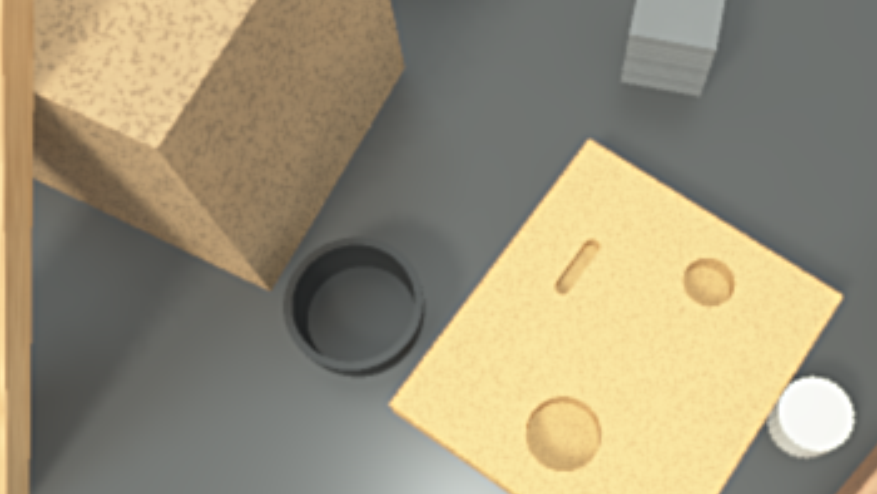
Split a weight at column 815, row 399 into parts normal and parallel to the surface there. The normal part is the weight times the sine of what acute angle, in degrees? 90
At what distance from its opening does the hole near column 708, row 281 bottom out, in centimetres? 1
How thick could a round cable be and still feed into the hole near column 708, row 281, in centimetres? 2
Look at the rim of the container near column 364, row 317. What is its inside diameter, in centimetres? 4
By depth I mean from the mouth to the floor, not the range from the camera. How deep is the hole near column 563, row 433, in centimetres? 1
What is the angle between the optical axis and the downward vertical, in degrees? 22
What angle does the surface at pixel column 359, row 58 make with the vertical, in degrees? 0
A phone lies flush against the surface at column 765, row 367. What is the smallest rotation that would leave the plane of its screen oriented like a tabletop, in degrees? 0
